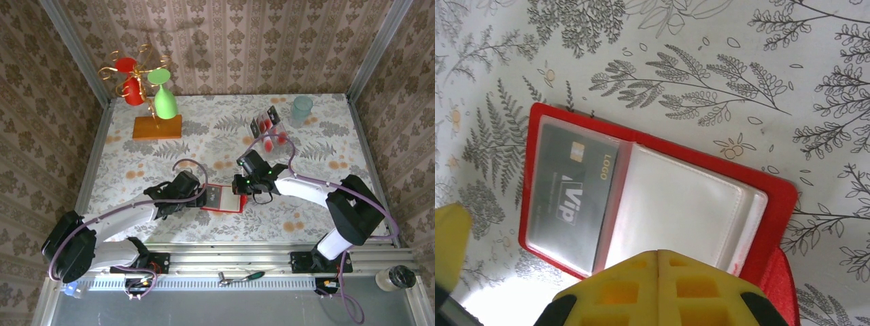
### Depth of the single grey card located at column 574, row 197 from the viewer? [mm] No need to be exact. Spell it out.
one hundred sixty-three millimetres

### Depth of the point at column 858, row 238 from the viewer? [mm] No need to be exact. Spell it out.
one hundred seven millimetres

### Depth of the pale pocket located at column 679, row 211 from the viewer? [mm] No need to be exact. Spell it out.
one hundred thirty-three millimetres

### Depth of the point at column 857, row 169 from the viewer? [mm] No need to be exact. Spell it out.
one hundred four millimetres

### Depth of the point at column 814, row 292 from the viewer? [mm] No need to be exact. Spell it out.
one hundred seventeen millimetres

### Depth of the point at column 736, row 226 from the viewer? [mm] No need to be exact. Spell it out.
one hundred twenty-four millimetres

